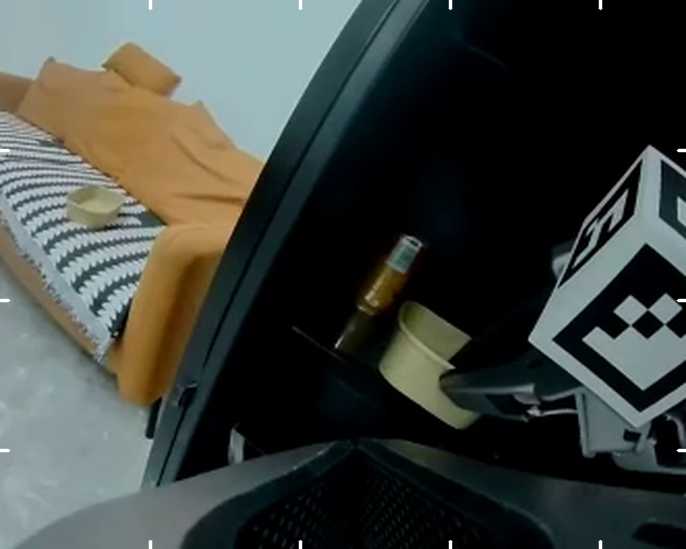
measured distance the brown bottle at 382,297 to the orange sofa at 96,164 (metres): 1.197
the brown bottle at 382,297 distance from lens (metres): 0.392
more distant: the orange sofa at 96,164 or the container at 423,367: orange sofa
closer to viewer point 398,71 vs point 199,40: point 398,71
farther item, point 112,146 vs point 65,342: point 112,146
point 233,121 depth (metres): 1.108
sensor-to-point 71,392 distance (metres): 0.617
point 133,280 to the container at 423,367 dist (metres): 0.595
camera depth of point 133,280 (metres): 0.568
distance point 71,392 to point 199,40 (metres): 1.350
